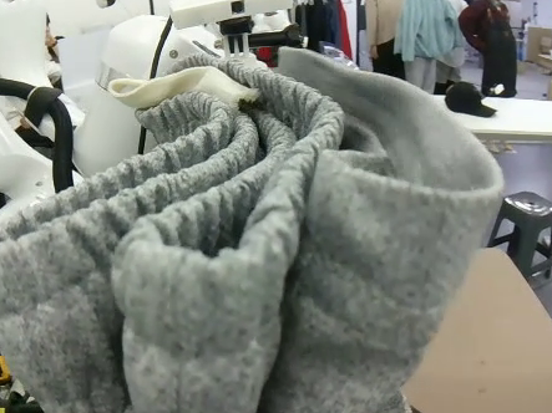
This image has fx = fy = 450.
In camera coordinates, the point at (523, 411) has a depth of 50.7 centimeters.
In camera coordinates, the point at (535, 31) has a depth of 540.3 centimeters.
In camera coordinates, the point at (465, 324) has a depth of 68.3 centimeters.
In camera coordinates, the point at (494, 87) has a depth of 328.5 centimeters.
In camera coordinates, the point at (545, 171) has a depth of 350.6 centimeters.
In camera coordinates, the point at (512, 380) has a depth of 56.2 centimeters.
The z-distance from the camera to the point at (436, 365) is 60.8 centimeters.
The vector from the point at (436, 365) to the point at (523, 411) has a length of 15.1 centimeters.
